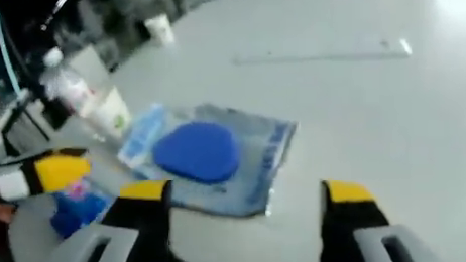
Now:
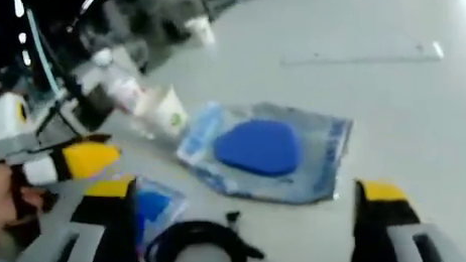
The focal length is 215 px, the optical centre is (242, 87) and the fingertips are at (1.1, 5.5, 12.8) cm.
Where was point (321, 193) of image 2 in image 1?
[253, 207]
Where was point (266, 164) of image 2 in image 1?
[202, 171]
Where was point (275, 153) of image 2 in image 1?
[212, 159]
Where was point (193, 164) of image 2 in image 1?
[132, 168]
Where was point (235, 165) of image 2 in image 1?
[172, 171]
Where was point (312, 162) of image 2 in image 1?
[249, 170]
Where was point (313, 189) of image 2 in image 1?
[245, 202]
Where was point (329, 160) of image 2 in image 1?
[265, 170]
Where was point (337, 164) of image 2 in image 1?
[273, 175]
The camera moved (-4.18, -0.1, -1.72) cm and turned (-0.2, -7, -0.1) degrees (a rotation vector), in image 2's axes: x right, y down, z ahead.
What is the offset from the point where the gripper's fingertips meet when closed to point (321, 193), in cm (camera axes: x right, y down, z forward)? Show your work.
Same point in image 1: (253, 207)
Lens distortion: too large to triangulate
Depth by eye ~ 16.3 cm
Right of the camera ~ 7.0 cm
Down from the camera ~ 9.4 cm
From the fingertips = (right, down, depth) - fingertips = (7.0, 9.4, 16.3) - (1.1, 5.5, 12.8) = (5.9, 3.9, 3.5) cm
Between the fingers? no
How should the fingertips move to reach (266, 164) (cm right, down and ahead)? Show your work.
Same point in image 1: (202, 171)
Lens distortion: too large to triangulate
Depth by eye ~ 21.9 cm
Right of the camera ~ 2.6 cm
Down from the camera ~ 8.3 cm
From the fingertips = (right, down, depth) - fingertips = (2.6, 8.3, 21.9) - (1.1, 5.5, 12.8) = (1.5, 2.8, 9.1) cm
Between the fingers? no
